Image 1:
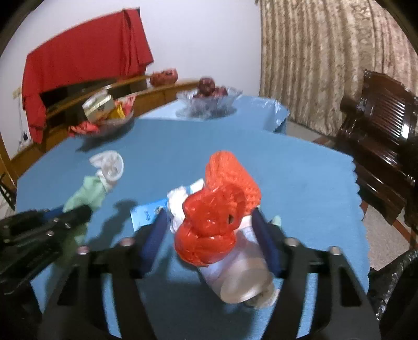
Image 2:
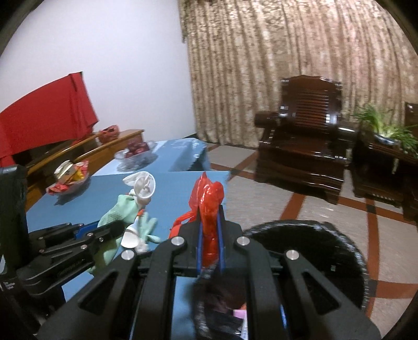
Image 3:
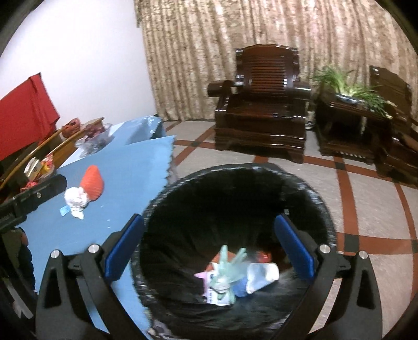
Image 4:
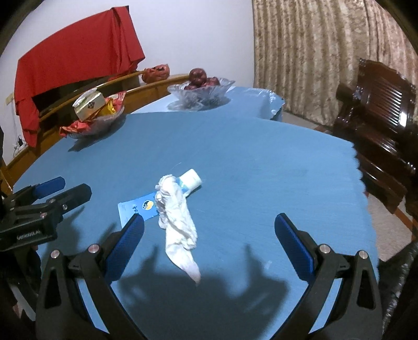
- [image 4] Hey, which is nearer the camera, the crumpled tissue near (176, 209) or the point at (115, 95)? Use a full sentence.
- Between the crumpled tissue near (176, 209) and the point at (115, 95), the one closer to the camera is the crumpled tissue near (176, 209).
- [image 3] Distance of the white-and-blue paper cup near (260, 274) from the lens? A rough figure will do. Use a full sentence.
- The white-and-blue paper cup near (260, 274) appears at a camera distance of 32 centimetres.
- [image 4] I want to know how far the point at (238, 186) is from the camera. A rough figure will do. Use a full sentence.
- The point at (238, 186) sits 24 centimetres from the camera.
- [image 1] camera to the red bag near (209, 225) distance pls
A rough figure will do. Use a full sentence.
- From the lens, the red bag near (209, 225) is about 12 centimetres away.
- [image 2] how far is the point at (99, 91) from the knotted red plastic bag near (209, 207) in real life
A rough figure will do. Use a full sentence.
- The estimated distance from the point at (99, 91) to the knotted red plastic bag near (209, 207) is 206 centimetres.
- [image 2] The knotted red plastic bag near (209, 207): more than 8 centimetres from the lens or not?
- yep
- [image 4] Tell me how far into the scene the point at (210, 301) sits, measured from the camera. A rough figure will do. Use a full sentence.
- The camera is separated from the point at (210, 301) by 12 centimetres.
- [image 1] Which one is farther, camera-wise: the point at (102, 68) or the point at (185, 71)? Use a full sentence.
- Between the point at (102, 68) and the point at (185, 71), the object deeper in the scene is the point at (185, 71).
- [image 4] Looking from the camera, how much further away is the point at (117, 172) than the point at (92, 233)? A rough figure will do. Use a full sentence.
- The depth of the point at (117, 172) minus the depth of the point at (92, 233) comes out to 11 centimetres.
